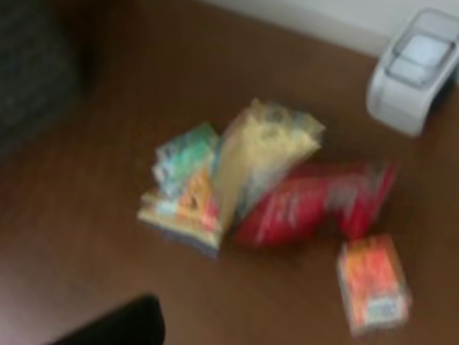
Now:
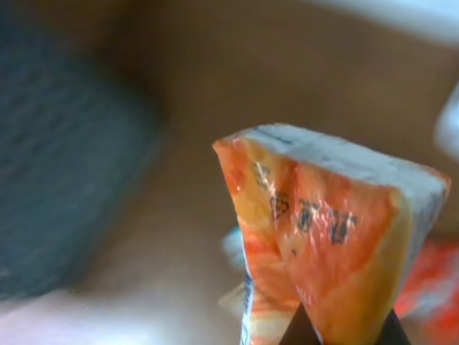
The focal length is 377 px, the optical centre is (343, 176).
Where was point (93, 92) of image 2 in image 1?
[45, 27]
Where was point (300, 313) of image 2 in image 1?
on the gripper
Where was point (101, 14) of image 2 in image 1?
[59, 10]
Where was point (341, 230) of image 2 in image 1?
moved
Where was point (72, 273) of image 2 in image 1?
out of view
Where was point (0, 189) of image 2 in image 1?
out of view
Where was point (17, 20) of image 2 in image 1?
out of view
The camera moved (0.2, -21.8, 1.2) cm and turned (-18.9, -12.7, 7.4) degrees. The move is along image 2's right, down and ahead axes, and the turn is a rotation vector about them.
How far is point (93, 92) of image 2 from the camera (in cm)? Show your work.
Same point in image 1: (45, 27)
Lens distortion: small
Corrected for the turn = (45, 27) rotated by (18.9, 12.7, -7.4) degrees = (101, -66)
Parallax in y = -66 - 92 = -158 px
Pixels from centre = -66 - 176 = -242 px
Depth = (focal length * move down - pixels from centre * move ahead) / parallax = (377 * (-21.8) - (-242) * 1.2) / (-158) = (-8218.6 - (-290.4)) / (-158) = -7928.2 / (-158) = 50.2 cm
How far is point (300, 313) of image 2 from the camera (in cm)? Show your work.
Same point in image 1: it moves with the camera, so can't triangulate
Estimated depth ≈ 8.0 cm
